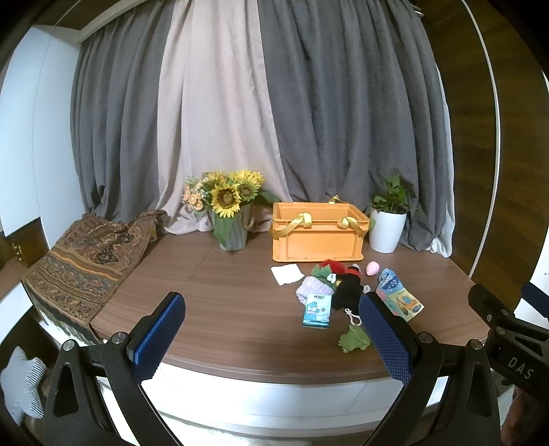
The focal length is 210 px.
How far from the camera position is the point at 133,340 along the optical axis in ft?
0.199

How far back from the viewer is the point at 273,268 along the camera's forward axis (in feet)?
1.976

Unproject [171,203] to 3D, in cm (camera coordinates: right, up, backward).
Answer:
(-43.8, 12.7, -83.8)

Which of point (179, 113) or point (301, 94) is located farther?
point (179, 113)

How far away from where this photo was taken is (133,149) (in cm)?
69.6

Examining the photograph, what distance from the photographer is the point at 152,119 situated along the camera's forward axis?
0.679 metres

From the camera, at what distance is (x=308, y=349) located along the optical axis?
350mm

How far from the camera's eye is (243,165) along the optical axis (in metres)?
0.761

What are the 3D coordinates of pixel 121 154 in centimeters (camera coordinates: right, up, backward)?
(-63.7, 33.2, -68.3)

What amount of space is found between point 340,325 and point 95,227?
1065mm

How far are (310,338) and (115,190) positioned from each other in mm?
1016

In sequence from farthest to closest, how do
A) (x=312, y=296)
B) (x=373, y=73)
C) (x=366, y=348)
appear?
(x=373, y=73) > (x=312, y=296) > (x=366, y=348)

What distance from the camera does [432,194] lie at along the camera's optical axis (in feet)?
1.888

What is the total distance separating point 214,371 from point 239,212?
1.525 feet

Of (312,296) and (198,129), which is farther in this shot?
(198,129)

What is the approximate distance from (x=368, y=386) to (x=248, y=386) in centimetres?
24.8

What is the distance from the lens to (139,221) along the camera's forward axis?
2.399ft
